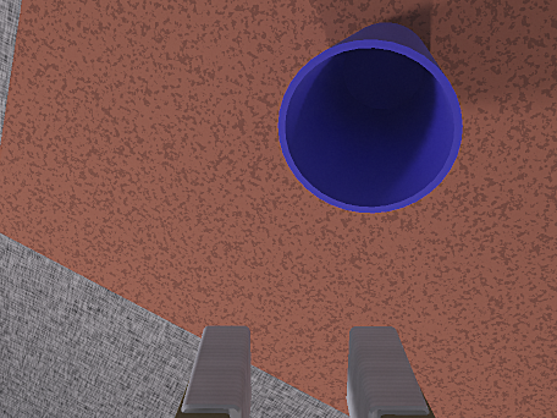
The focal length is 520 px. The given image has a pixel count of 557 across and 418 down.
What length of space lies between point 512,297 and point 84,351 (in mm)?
1397

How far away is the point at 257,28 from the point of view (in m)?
0.309

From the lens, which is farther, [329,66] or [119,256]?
[119,256]

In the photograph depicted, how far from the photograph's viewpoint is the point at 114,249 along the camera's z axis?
1.374ft

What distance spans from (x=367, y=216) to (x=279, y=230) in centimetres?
6.4

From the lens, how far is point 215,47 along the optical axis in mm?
320

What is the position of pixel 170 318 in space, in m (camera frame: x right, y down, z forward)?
(-0.092, 0.092, 0.441)

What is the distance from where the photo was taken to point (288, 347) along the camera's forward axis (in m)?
0.424

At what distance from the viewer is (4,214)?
1.408 ft

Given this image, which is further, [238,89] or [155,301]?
[155,301]

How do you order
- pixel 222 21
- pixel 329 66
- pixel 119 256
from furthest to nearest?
1. pixel 119 256
2. pixel 222 21
3. pixel 329 66

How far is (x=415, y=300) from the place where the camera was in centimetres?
37.3

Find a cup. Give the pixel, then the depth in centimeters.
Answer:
(371, 121), 29.6 centimeters

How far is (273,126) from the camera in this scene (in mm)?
336

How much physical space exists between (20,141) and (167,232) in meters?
0.130

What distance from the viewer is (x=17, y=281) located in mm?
1427

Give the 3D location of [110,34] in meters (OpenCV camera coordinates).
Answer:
(-0.107, -0.111, 0.332)

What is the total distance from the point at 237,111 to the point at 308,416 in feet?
4.068
